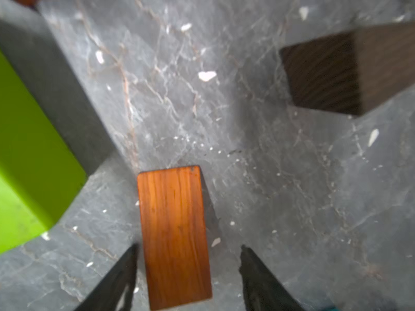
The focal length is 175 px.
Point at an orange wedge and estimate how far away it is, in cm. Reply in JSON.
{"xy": [174, 231], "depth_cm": 7.9}
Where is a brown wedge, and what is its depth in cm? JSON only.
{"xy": [356, 70], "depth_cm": 5.0}
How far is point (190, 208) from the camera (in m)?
0.079
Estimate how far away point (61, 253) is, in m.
0.086
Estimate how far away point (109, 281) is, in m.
0.069
